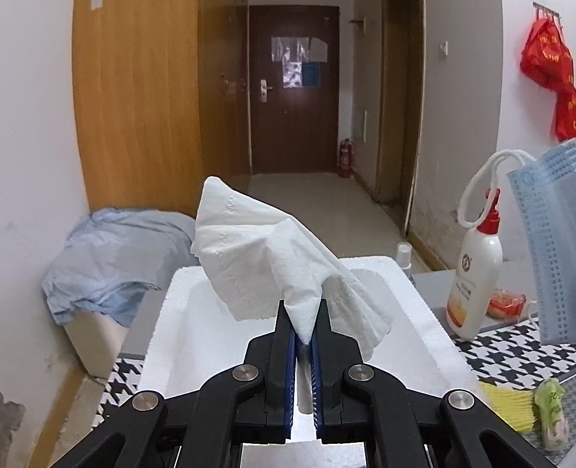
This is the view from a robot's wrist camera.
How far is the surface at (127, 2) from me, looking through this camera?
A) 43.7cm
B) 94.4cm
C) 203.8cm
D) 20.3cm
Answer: B
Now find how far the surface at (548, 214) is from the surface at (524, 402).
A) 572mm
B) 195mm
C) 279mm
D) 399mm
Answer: C
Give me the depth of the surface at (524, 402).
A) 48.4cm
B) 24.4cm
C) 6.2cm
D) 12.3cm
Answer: B
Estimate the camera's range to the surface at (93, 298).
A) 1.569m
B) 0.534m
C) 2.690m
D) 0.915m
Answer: D
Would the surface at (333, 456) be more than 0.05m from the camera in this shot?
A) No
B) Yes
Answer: B
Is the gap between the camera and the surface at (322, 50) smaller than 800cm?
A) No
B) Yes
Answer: B
